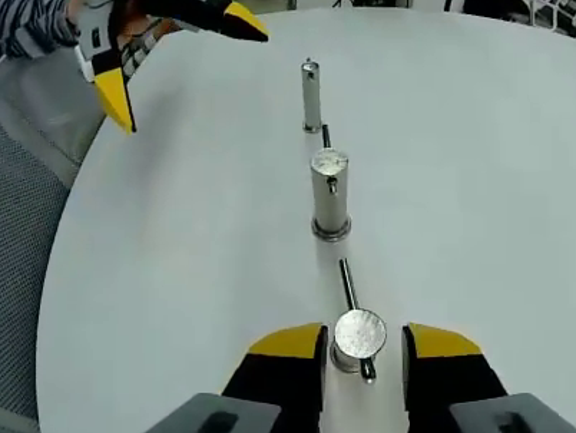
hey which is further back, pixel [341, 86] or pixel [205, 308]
pixel [341, 86]

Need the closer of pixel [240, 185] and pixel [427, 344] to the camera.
pixel [427, 344]

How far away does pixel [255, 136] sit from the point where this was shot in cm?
26.5 centimetres

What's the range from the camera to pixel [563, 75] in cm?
29.8 centimetres

